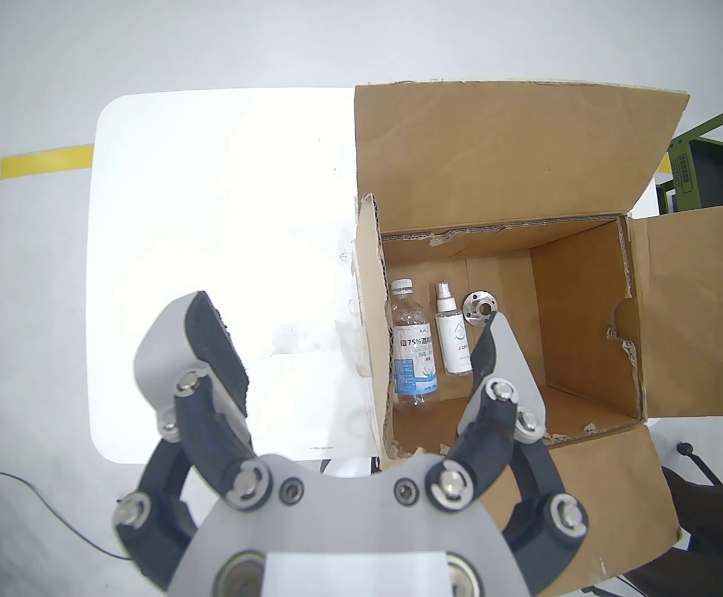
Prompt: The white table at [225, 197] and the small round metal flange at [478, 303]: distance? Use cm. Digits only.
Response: 42.5

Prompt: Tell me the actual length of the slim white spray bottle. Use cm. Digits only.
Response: 14.0

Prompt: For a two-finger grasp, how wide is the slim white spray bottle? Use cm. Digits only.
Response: 4.0

